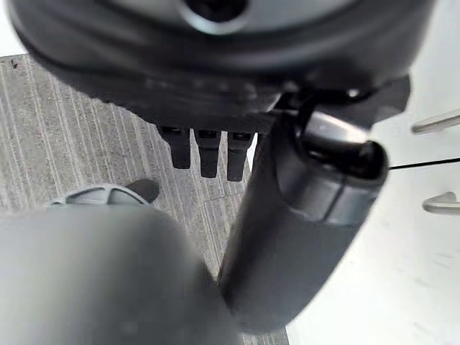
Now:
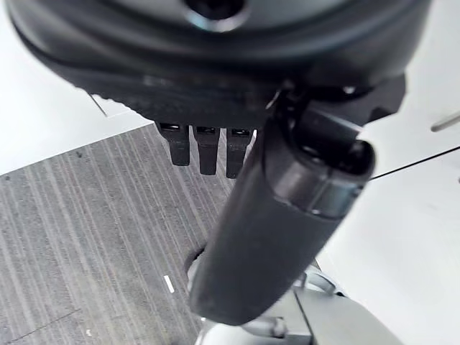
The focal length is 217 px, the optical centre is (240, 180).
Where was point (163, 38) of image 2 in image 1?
on the gripper
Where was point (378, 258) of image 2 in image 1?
hidden
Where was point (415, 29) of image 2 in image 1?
on the gripper
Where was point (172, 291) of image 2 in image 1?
hidden
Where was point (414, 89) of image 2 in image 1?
[426, 70]
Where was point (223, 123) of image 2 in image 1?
on the gripper
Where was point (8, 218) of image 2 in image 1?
out of view
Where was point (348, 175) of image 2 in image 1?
on the gripper
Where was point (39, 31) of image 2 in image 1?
on the gripper
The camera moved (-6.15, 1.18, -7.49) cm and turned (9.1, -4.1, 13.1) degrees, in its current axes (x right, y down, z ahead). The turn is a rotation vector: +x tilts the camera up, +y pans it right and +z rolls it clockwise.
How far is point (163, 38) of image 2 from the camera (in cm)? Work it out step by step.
In image 1: it moves with the camera, so can't triangulate
Depth ≈ 4.4 cm
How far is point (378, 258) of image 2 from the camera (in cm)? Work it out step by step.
In image 1: hidden, so can't triangulate
Depth ≈ 46.1 cm
